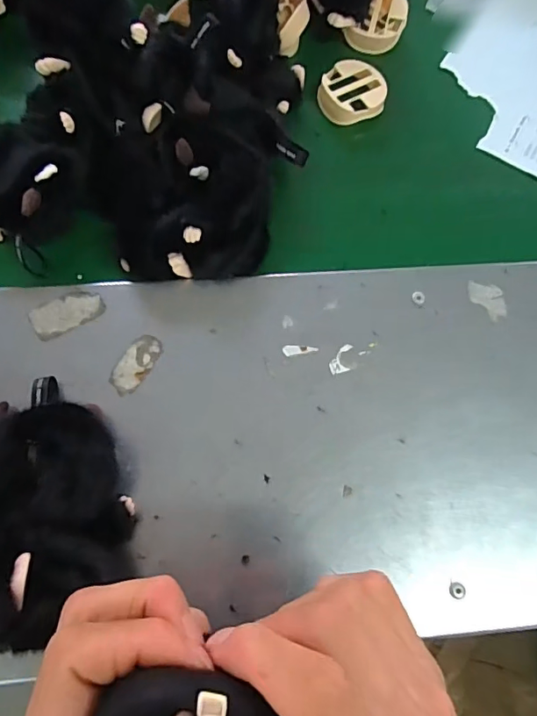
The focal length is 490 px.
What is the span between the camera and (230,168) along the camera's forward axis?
1.101ft

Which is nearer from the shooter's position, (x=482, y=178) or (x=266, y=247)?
(x=266, y=247)

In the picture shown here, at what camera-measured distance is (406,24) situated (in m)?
0.461

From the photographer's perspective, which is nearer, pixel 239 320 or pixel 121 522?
pixel 121 522

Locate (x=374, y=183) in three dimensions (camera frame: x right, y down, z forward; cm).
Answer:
(8.9, -14.6, 41.5)

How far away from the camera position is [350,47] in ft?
1.481

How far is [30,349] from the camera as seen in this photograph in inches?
12.97

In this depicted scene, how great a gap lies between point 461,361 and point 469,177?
183 mm

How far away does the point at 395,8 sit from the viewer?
44.0 centimetres

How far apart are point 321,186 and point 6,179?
0.231 meters

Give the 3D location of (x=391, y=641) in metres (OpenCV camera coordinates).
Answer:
(0.045, 0.103, 0.179)

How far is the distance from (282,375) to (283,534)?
10.1cm

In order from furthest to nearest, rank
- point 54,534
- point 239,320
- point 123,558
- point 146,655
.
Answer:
point 239,320 > point 123,558 > point 54,534 > point 146,655

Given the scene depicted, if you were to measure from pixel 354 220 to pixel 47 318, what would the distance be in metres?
0.246

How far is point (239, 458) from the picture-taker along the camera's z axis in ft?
1.030

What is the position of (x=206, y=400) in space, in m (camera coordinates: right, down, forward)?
(-0.041, 0.028, 0.325)

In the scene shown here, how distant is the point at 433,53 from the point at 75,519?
1.607ft

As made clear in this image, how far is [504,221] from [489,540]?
10.17 inches

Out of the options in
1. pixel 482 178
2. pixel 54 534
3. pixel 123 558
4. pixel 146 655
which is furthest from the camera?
pixel 482 178

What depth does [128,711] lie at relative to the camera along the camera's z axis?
0.489 feet

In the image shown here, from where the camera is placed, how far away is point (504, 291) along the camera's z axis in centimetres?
35.8

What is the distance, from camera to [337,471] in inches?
12.34

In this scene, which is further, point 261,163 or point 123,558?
point 261,163
